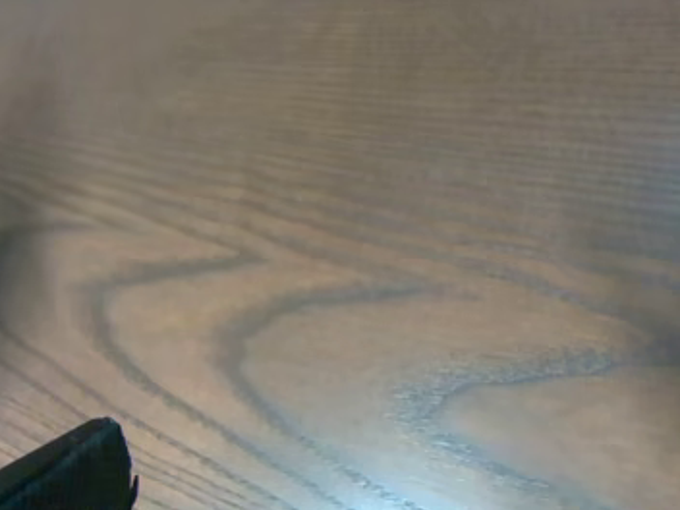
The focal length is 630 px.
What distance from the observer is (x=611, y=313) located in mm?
211

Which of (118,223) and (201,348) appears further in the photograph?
(118,223)

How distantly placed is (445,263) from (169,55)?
0.225m

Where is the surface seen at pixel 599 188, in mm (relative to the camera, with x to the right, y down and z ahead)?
(98, -25, 226)

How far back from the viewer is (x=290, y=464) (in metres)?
0.256

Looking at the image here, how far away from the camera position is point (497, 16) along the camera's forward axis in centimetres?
27.3

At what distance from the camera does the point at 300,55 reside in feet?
1.066

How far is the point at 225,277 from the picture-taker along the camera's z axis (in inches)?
11.92

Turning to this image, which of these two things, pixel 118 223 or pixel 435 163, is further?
pixel 118 223

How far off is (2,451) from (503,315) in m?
0.263

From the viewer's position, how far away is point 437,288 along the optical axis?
24.7 centimetres

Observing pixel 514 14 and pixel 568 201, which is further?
pixel 514 14

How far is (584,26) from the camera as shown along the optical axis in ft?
0.819

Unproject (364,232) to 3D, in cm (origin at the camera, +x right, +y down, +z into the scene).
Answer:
(1.1, -1.0, 27.2)

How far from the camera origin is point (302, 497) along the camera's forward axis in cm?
25.0

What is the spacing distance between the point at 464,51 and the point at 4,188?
0.981 feet

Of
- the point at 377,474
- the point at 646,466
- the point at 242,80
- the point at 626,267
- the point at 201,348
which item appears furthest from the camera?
the point at 242,80

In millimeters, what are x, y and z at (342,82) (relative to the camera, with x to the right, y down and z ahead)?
(2, -84, 305)

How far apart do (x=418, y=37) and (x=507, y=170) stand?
0.087 metres

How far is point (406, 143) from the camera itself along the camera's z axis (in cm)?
27.5

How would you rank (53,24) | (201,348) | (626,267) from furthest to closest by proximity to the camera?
(53,24) → (201,348) → (626,267)

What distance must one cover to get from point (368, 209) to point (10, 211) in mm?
243

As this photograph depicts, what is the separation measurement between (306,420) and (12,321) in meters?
0.199
